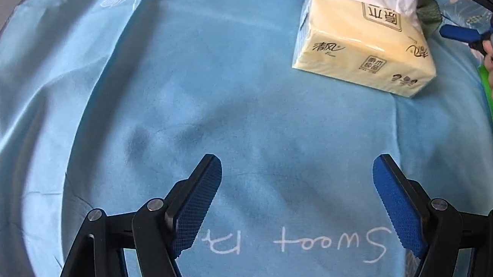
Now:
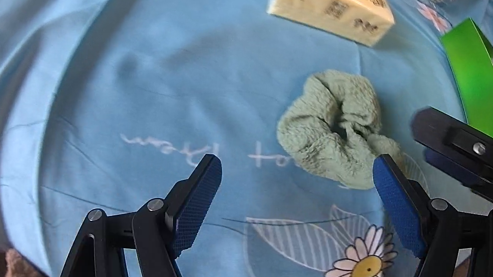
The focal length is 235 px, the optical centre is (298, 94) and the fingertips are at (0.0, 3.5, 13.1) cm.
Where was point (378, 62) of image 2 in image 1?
[415, 115]
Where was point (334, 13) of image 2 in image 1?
[369, 68]
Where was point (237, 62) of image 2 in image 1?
[259, 136]
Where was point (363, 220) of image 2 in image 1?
out of view
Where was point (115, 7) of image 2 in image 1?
[120, 64]
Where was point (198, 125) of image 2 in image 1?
[218, 212]
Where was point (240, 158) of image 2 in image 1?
[265, 244]
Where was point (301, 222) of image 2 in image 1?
out of view
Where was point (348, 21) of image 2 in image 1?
[386, 76]
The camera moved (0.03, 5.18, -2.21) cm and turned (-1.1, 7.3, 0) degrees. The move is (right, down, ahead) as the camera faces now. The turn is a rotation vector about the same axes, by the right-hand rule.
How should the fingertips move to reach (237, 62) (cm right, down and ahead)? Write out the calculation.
Match in image 1: (259, 136)
Lens distortion: small
Without the rotation = (259, 136) rotated by (1.1, -7.3, 0) degrees = (228, 133)
Shift in y = 133 - 62 = 71 px
Pixels from centre = 133 - 94 = 39 px
Depth = (focal length * move down - pixels from centre * move ahead) / shift = (235 * 5.18 - 39 * (-2.21)) / 71 = (1217.3 - (-86.19)) / 71 = 1303.49 / 71 = 18.4 cm
Right of the camera = (x - centre x) * depth / focal length = (237 - 298) * 18.4 / 235 = -4.8 cm
Down from the camera = (y - centre y) * depth / focal length = (62 - 94) * 18.4 / 235 = -2.5 cm
From the fingertips = (right, down, depth) - fingertips = (-4.8, -2.5, 18.4) - (0.0, 3.5, 13.1) = (-4.8, -6.0, 5.3) cm
Between the fingers? no
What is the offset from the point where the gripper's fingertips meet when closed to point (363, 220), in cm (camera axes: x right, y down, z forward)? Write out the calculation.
Match in image 1: out of view, so can't triangulate
Estimated depth ≈ 15.8 cm
Right of the camera ≈ 5.1 cm
Down from the camera ≈ 9.8 cm
From the fingertips = (right, down, depth) - fingertips = (5.1, 9.8, 15.8) - (0.0, 3.5, 13.1) = (5.1, 6.3, 2.7) cm
Between the fingers? no
